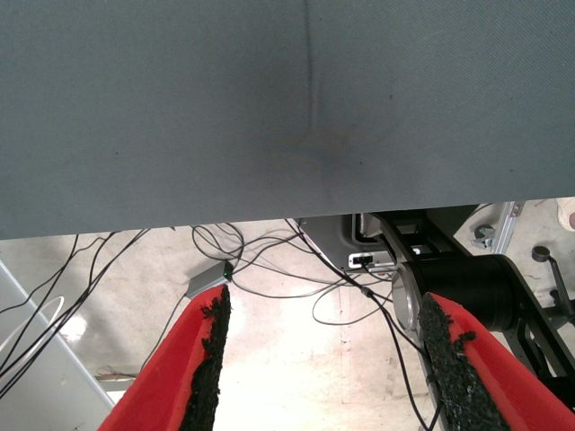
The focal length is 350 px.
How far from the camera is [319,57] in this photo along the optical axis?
193 mm

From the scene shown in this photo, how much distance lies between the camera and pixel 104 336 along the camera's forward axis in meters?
1.752

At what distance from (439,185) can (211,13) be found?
0.590 feet

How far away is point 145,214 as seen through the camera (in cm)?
24.9

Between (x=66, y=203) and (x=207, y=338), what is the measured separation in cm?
21.9

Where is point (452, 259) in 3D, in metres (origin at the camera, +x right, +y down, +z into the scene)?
(0.260, 0.067, 0.569)

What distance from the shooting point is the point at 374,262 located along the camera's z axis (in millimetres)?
1054

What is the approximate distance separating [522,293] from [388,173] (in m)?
0.397

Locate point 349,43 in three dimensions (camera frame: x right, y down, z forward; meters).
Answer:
(0.030, -0.096, 0.189)

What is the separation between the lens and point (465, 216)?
38.42 inches

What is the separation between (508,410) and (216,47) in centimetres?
19.6

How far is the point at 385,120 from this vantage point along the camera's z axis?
21.6 cm

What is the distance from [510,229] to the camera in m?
1.254

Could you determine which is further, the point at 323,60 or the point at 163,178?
the point at 163,178

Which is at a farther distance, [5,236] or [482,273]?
[482,273]

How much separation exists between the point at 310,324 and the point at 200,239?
0.732 m

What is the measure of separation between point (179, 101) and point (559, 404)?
0.685 feet

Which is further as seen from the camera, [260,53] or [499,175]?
[499,175]

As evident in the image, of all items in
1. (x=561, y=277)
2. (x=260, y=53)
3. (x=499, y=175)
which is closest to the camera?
(x=260, y=53)

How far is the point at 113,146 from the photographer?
218 mm

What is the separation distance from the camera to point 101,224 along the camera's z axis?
25.2 centimetres

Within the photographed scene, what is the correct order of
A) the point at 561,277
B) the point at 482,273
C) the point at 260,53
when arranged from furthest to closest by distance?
the point at 561,277 > the point at 482,273 > the point at 260,53

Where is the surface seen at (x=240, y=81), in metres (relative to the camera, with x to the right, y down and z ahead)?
(-0.030, -0.079, 0.198)
